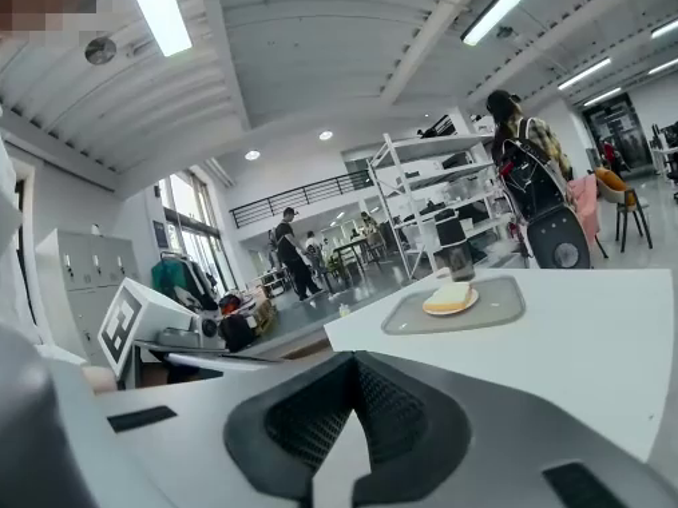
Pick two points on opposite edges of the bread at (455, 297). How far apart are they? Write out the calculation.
Actual size ≈ 11.2 cm
Endpoints: (429, 297), (470, 297)
Apparent size = 470 - 429 = 41 px
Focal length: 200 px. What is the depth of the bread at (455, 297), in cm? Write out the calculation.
Depth = focal length × actual size / apparent size = 200 × 11.2 / 41 = 54.6 cm
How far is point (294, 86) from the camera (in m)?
1.969
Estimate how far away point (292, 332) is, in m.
2.407
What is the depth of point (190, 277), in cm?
248.1
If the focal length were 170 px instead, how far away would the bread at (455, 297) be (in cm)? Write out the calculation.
Depth = focal length × actual size / apparent size = 170 × 11.2 / 41 = 46.4 cm
